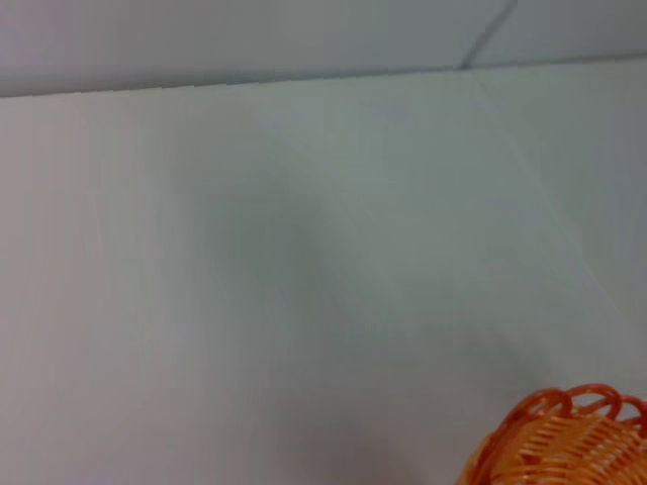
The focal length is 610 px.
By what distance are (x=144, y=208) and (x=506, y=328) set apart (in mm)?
231

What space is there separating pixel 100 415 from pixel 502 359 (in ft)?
0.759

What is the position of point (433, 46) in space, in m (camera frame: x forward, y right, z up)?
(0.457, 0.086, 0.147)

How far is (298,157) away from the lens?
0.390 metres

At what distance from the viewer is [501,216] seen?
441 mm

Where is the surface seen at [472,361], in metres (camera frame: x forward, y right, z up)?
(0.365, 0.092, -0.068)

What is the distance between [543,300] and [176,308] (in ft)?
0.808

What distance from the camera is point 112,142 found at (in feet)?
1.126

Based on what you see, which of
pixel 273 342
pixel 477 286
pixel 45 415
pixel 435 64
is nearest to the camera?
pixel 45 415

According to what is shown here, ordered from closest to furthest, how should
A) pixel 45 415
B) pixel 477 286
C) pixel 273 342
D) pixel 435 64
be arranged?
pixel 45 415 → pixel 273 342 → pixel 477 286 → pixel 435 64

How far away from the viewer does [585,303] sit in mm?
431

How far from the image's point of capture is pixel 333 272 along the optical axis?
14.01 inches

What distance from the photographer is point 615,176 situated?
0.528 m

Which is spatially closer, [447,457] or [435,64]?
[447,457]

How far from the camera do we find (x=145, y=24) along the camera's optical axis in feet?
1.062

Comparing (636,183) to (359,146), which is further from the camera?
(636,183)

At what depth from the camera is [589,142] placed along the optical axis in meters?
0.539

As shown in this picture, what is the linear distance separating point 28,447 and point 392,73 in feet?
1.143

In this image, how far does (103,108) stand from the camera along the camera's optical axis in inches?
13.86

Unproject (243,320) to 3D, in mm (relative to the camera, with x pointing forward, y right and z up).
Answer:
(319, -38, -39)

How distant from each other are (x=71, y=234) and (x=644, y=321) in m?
0.388

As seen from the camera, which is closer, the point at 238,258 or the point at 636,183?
the point at 238,258

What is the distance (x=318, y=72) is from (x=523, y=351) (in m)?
0.228
